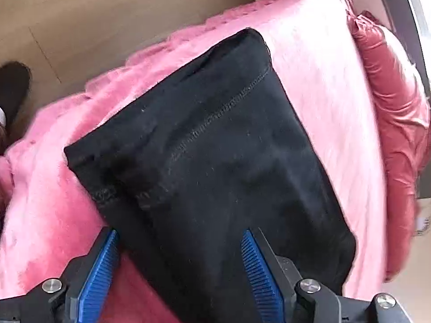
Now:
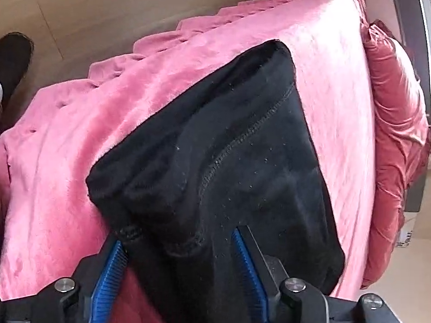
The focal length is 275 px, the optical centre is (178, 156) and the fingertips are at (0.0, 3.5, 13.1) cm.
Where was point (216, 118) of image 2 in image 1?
[189, 95]
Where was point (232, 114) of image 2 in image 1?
[205, 91]
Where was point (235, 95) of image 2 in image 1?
[207, 74]
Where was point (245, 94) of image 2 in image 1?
[216, 73]
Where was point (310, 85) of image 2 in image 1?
[295, 72]
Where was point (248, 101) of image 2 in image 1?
[220, 78]
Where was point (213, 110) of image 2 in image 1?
[186, 88]
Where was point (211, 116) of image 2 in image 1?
[185, 93]
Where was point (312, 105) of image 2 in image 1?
[300, 91]
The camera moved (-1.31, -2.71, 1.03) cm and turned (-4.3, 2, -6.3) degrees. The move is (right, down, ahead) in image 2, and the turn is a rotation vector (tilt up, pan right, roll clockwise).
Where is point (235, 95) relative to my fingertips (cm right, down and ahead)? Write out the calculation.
In image 1: (207, 74)
Lens distortion: small
Corrected for the turn = (207, 74) rotated by (4.3, -2, 6.3) degrees = (208, 55)
Shift in y = 55 - 95 = -40 px
Pixels from centre = 55 - 156 = -101 px
Depth = (focal length · move down - pixels from centre · move ahead) / shift = (275 · (-2.71) - (-101) · 1.03) / (-40) = (-745.25 - (-104.03)) / (-40) = -641.22 / (-40) = 16.0 cm
Right of the camera ≈ 3.4 cm
Down from the camera ≈ -3.7 cm
Offset = (right, down, depth) - fingertips = (3.4, -3.7, 16.0) - (0.0, 3.5, 13.1) = (3.4, -7.2, 2.9) cm
Between the fingers? no
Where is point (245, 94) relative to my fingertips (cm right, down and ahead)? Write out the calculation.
In image 1: (216, 73)
Lens distortion: small
Corrected for the turn = (216, 73) rotated by (4.3, -2, 6.3) degrees = (217, 55)
Shift in y = 55 - 94 = -39 px
Pixels from centre = 55 - 156 = -101 px
Depth = (focal length · move down - pixels from centre · move ahead) / shift = (275 · (-2.71) - (-101) · 1.03) / (-39) = (-745.25 - (-104.03)) / (-39) = -641.22 / (-39) = 16.4 cm
Right of the camera ≈ 4.2 cm
Down from the camera ≈ -3.9 cm
Offset = (right, down, depth) - fingertips = (4.2, -3.9, 16.4) - (0.0, 3.5, 13.1) = (4.2, -7.4, 3.3) cm
Between the fingers? no
